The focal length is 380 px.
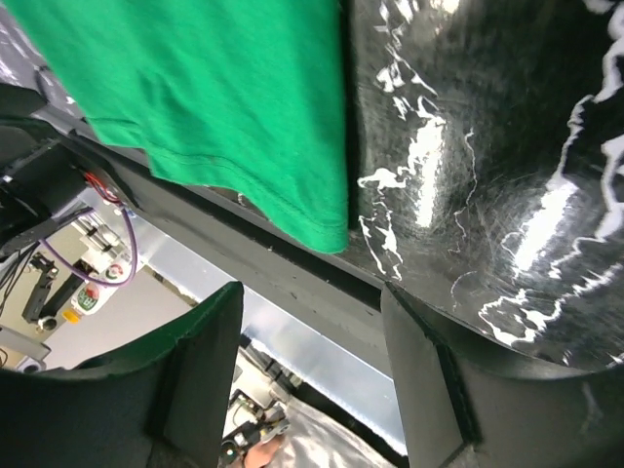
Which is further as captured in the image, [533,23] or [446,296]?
[446,296]

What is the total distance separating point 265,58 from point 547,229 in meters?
0.102

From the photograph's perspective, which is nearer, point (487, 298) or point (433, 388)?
point (433, 388)

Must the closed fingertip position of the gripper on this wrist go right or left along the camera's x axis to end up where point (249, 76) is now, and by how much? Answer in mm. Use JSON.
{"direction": "left", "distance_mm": 22}

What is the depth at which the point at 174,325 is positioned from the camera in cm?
9.8

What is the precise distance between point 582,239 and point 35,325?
1.625m

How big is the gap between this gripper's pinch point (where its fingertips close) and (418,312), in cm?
5.2

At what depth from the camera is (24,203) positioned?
0.395 m

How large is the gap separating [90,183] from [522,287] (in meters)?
0.469

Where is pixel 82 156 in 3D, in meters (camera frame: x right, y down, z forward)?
(-0.246, -0.086, 0.398)

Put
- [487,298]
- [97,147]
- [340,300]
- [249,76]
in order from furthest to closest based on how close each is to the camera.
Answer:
[97,147] → [340,300] → [487,298] → [249,76]

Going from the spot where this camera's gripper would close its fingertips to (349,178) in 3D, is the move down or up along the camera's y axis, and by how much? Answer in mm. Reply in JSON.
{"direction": "up", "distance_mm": 43}

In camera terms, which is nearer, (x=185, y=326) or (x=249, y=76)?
(x=185, y=326)

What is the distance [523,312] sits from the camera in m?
0.151

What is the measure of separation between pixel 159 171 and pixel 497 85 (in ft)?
0.577

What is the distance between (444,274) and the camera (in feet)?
0.542

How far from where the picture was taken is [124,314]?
2.689 metres

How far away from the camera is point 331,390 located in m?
0.620

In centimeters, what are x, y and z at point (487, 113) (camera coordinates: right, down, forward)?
(4.4, -3.2, 9.6)

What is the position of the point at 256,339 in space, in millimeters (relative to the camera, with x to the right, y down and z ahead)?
(-112, 192, 723)

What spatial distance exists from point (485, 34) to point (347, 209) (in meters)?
0.092

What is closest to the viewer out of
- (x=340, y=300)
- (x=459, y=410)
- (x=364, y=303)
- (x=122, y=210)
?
(x=459, y=410)

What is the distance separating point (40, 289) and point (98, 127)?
1321 mm

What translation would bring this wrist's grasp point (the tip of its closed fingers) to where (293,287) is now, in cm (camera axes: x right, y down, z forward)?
(-1.6, 2.0, 16.1)

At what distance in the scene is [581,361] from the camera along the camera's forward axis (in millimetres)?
152

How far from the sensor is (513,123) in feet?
0.310

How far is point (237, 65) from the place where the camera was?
0.137 meters
